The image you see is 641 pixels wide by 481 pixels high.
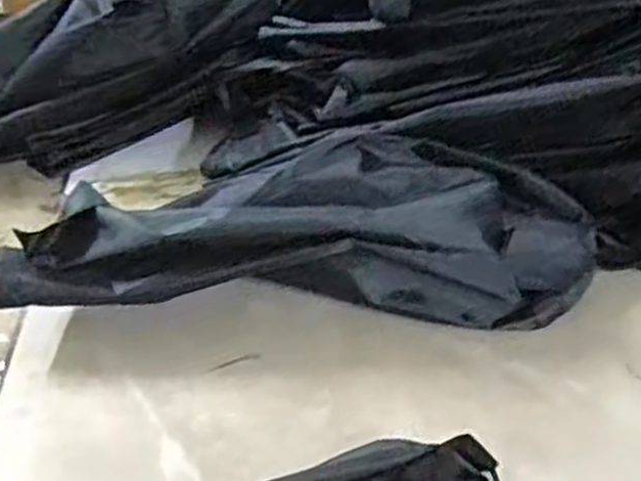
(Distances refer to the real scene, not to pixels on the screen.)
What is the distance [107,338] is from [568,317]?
1.115 feet

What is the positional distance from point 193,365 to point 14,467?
0.431 ft

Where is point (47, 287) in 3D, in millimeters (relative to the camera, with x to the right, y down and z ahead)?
(-192, 33, 557)

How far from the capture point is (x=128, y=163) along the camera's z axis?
32.81 inches

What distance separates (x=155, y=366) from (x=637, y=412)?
1.049ft

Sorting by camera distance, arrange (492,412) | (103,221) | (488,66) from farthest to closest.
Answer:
(488,66)
(103,221)
(492,412)

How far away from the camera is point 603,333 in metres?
0.579

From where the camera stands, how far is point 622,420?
507 millimetres

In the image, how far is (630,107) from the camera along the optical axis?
0.611 metres

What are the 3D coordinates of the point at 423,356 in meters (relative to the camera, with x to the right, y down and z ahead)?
(0.074, 0.083, 0.573)

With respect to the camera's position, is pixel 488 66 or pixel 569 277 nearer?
pixel 569 277

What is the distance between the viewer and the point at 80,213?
586mm

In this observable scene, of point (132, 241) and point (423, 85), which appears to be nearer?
point (132, 241)

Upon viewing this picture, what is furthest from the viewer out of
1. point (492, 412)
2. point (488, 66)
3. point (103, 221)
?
point (488, 66)

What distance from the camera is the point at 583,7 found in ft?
1.980

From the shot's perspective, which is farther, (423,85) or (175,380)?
(423,85)

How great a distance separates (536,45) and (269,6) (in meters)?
0.276

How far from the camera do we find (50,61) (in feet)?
2.499

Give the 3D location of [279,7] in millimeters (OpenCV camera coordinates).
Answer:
(-40, -228, 782)

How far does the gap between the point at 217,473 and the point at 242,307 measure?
5.69 inches

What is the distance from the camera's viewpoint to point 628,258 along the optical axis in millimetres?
644

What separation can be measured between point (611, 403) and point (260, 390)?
22.9 cm

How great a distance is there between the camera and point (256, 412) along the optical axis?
523 millimetres
